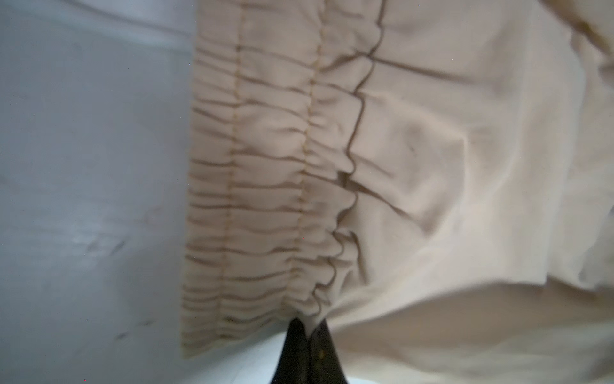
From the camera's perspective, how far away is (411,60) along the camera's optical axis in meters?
0.071

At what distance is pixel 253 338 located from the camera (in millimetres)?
86

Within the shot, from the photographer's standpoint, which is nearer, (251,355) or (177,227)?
(177,227)

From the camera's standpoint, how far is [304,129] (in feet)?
0.219

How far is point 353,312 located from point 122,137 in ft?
0.370

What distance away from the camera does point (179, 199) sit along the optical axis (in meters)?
0.065

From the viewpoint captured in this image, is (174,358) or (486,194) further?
(486,194)

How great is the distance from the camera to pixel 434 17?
0.227ft

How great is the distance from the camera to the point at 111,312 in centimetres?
6.3

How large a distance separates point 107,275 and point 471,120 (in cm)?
13.0

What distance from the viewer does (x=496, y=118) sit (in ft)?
0.282

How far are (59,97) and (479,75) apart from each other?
0.125 metres

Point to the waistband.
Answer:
(265, 199)

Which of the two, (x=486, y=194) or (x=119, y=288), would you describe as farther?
(x=486, y=194)

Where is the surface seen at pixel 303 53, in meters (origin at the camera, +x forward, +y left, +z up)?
(0.061, 0.001, 0.035)

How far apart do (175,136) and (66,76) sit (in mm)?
23

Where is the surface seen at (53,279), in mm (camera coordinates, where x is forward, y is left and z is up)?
(55, 64, -22)

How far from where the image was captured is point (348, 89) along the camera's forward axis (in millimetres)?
67
